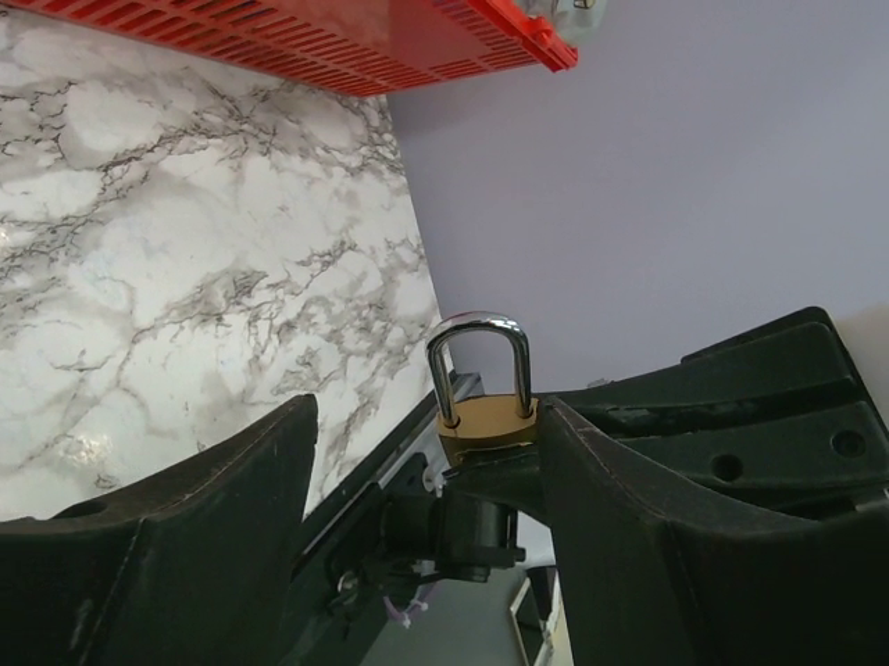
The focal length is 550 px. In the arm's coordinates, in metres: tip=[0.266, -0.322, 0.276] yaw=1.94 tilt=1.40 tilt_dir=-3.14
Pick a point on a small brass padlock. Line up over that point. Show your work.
Small brass padlock: pixel (486, 422)
Where the gripper would land: (425, 408)
Offset right in the picture ≈ 0.015 m
Offset up in the picture ≈ -0.004 m
Picture right, in the arm's axes = (cos(yaw), sin(yaw)) = (cos(1.94), sin(1.94)) = (-0.361, 0.933)
Picture up, in the arm's axes = (-sin(yaw), cos(yaw)) = (-0.933, -0.361)
Move = offset right × picture right + offset up × picture up = 0.015 × (-0.361, 0.933) + (-0.004) × (-0.933, -0.361) = (-0.002, 0.015) m
Goal = tip + move = (0.266, -0.322) + (-0.002, 0.015) = (0.264, -0.307) m
Distance to move = √((-0.002)² + 0.015²) = 0.015 m
Lined up to begin with (within 0.02 m)? 0.015 < 0.02, so yes
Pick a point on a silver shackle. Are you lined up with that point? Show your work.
Silver shackle: pixel (464, 322)
Where the gripper would land: (425, 408)
Offset right in the picture ≈ -0.029 m (measured parallel to the ground, though from here the point appears right of the landing spot)
Offset up in the picture ≈ 0.012 m
Picture right, in the arm's axes = (cos(yaw), sin(yaw)) = (cos(1.94), sin(1.94)) = (-0.361, 0.933)
Picture up, in the arm's axes = (-sin(yaw), cos(yaw)) = (-0.933, -0.361)
Move = offset right × picture right + offset up × picture up = -0.029 × (-0.361, 0.933) + 0.012 × (-0.933, -0.361) = (-0.001, -0.031) m
Goal = tip + move = (0.266, -0.322) + (-0.001, -0.031) = (0.265, -0.353) m
Distance to move = √((-0.001)² + (-0.031)²) = 0.031 m
Lined up (within 0.02 m)? 0.031 ≥ 0.02, so no
